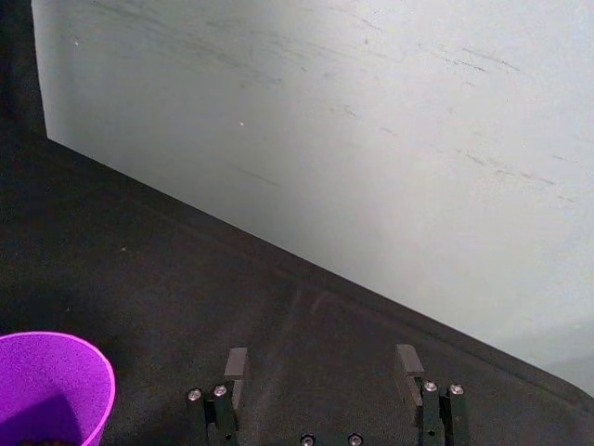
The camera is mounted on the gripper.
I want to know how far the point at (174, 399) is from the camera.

9.5 in

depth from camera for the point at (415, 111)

23.8 in

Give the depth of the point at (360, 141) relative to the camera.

25.6 in

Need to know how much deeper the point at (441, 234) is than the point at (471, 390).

13.1 in

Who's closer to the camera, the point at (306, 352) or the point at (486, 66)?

the point at (306, 352)

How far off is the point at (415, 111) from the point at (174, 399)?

21.6 in

